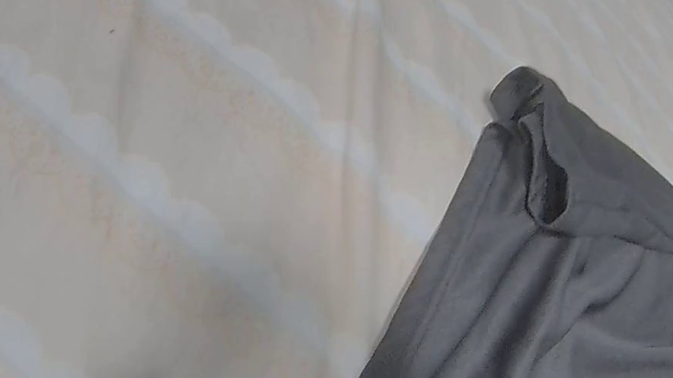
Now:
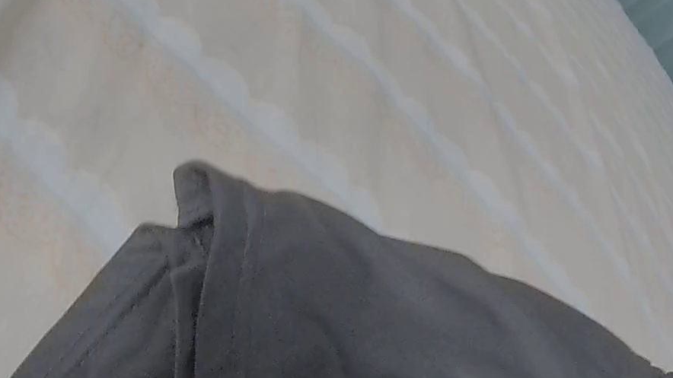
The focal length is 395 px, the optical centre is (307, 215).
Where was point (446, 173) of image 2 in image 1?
[604, 104]
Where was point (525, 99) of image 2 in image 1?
[632, 54]
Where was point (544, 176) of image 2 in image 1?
[652, 109]
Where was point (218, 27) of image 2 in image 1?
[478, 8]
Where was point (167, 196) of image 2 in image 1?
[494, 109]
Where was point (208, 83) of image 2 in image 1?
[488, 44]
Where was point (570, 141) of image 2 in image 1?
[663, 85]
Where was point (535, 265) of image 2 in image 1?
[657, 167]
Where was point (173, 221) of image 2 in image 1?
[500, 123]
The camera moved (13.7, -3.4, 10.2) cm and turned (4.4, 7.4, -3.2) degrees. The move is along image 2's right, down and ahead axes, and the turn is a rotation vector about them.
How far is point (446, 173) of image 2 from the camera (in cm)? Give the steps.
Same point in image 1: (604, 104)
Lens distortion: too large to triangulate
Estimated depth ~ 20.6 cm
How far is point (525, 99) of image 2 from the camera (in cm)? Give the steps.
Same point in image 1: (632, 54)
Lens distortion: too large to triangulate
Estimated depth ~ 28.1 cm
